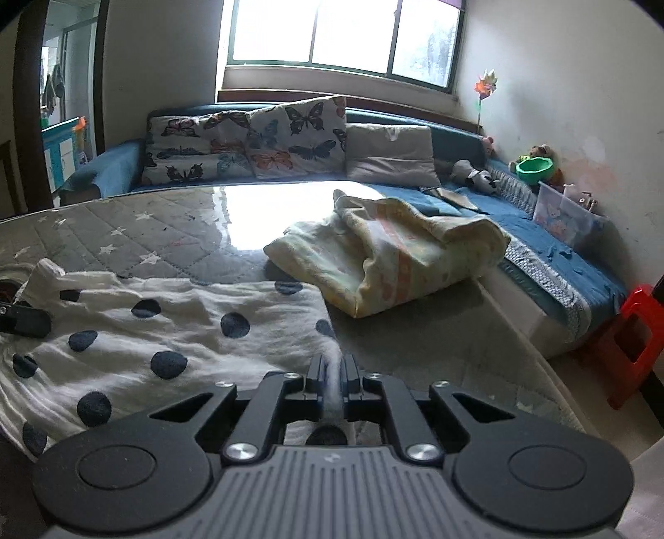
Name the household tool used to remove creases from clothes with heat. An iron
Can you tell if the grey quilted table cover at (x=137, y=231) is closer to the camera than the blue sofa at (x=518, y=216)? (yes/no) yes
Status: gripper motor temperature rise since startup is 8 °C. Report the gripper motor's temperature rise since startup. The gripper motor's temperature has risen by 8 °C since startup.
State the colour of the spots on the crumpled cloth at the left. Dark navy or black
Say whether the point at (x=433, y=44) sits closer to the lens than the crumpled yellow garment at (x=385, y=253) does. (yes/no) no
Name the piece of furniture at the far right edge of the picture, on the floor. A plastic stool
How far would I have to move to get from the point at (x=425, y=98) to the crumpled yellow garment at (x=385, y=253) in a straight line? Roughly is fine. about 2668 millimetres
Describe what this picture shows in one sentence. A black gripper points at two crumpled cloths on a grey quilted surface, with a sofa, cushions and a window behind them.
